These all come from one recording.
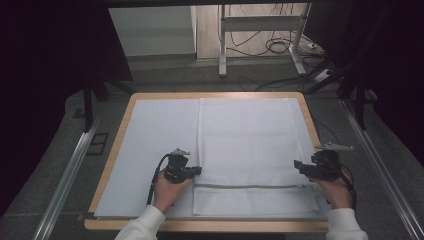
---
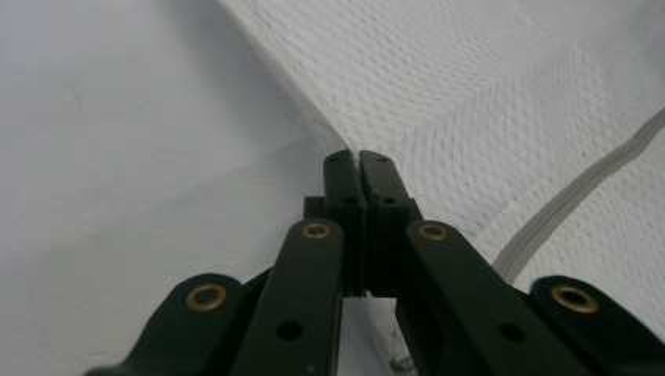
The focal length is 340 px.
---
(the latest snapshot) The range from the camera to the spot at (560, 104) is 19.3 centimeters.
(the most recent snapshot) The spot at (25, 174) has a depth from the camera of 9.5 centimeters.
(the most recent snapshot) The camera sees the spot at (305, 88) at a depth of 12.7 centimeters.
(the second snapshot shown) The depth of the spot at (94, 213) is 9.8 centimeters.
